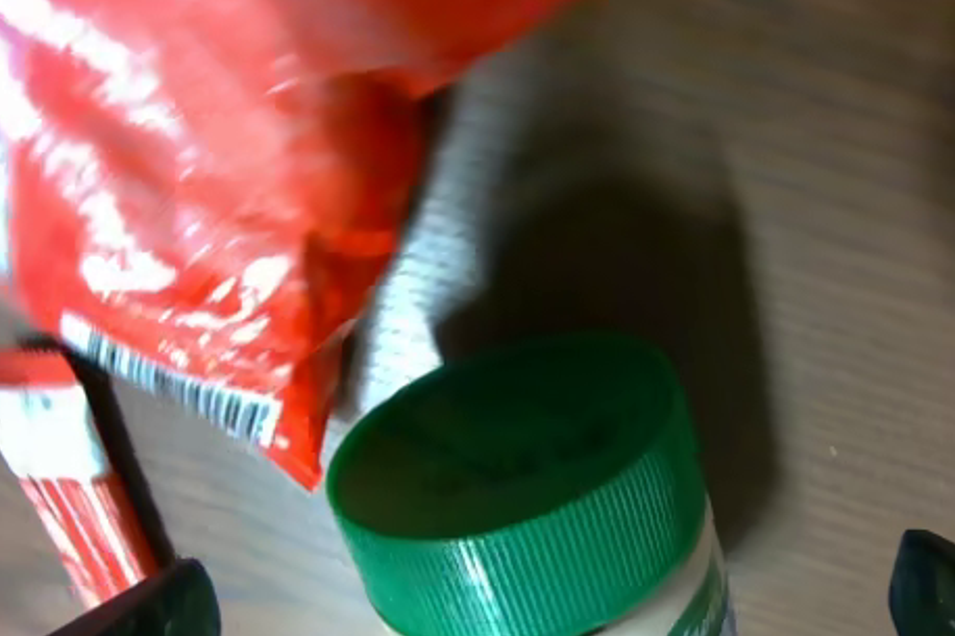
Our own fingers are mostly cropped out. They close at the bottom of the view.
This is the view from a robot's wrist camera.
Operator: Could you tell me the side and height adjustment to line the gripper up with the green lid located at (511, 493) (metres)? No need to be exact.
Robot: left 0.00 m; up 0.01 m
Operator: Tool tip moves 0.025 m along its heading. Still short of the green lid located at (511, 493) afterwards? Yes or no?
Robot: no
